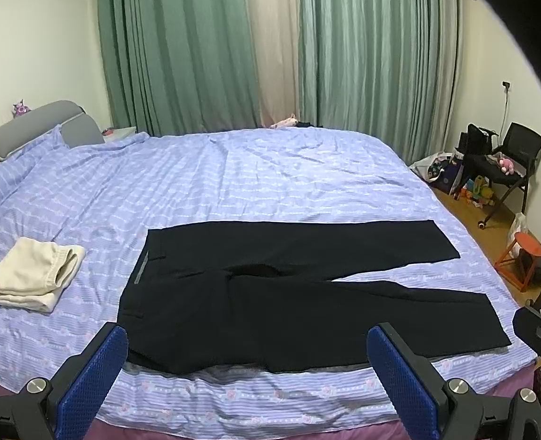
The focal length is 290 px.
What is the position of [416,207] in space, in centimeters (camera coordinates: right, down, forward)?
(54.6, -5.3, 98.5)

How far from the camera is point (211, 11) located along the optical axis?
192.3 cm

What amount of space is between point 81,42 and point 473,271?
312.1cm

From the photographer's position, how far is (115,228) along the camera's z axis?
0.829 meters

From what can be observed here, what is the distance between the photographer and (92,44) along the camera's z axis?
2.021m

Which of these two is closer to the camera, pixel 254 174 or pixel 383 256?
pixel 383 256

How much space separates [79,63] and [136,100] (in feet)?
2.225

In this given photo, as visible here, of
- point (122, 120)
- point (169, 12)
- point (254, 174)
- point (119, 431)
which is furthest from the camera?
point (122, 120)

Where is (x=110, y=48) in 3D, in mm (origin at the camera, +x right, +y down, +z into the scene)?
(-1427, -1630, 2033)

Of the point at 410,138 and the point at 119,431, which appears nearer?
the point at 119,431

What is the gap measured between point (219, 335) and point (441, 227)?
0.812 meters

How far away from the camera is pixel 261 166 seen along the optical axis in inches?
48.16

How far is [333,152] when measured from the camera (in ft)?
4.680

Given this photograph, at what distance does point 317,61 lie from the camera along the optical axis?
2.183 meters

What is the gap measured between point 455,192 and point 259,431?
2.585 metres

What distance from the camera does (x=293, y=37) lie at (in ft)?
6.792

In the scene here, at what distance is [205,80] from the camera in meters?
2.267

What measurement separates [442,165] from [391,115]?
0.647 m

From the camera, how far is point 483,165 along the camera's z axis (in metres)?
1.851

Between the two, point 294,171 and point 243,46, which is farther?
point 243,46

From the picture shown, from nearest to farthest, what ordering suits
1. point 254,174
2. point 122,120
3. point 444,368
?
1. point 444,368
2. point 254,174
3. point 122,120

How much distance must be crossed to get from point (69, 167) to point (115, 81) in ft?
5.452

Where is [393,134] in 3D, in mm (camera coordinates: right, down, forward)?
(1177, -825, 2522)
